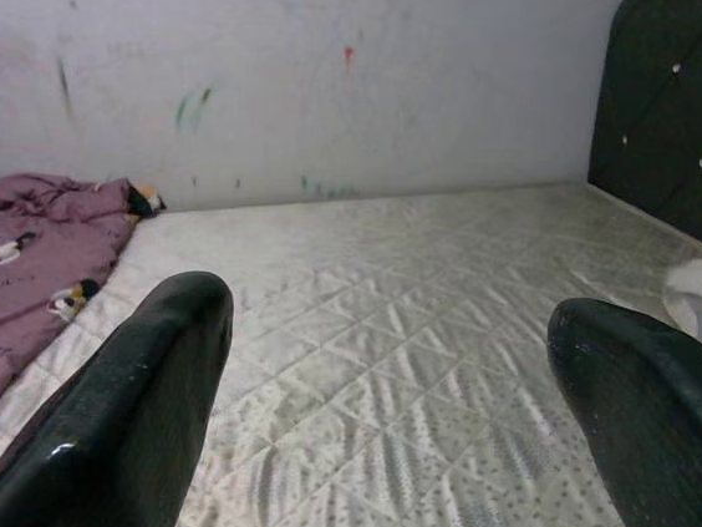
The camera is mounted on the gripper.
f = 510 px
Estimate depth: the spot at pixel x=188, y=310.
Around 0.084m.
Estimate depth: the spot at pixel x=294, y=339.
Around 0.811m.
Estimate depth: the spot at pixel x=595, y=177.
Around 1.422m.
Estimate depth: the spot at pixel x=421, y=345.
Around 0.777m.
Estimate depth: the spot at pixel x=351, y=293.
Around 0.939m.
